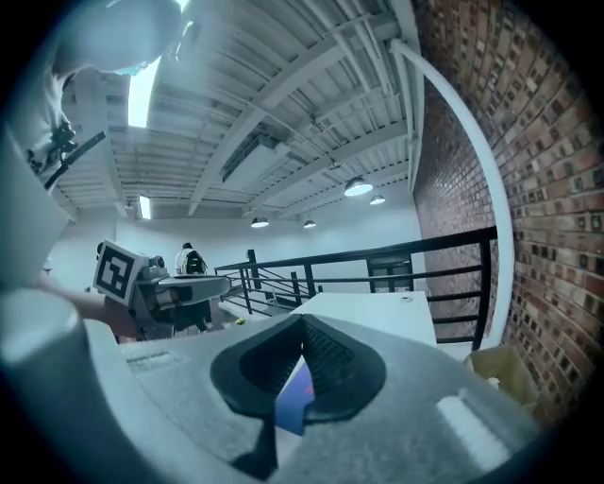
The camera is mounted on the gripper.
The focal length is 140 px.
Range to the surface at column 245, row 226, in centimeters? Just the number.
508.8
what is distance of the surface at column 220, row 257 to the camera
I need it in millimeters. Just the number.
4235
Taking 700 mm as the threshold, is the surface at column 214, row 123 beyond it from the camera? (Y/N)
Y
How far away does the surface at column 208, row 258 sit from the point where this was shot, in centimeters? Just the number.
394.4
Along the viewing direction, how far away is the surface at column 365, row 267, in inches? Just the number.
222.9
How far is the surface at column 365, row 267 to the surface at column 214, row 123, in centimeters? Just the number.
628.4
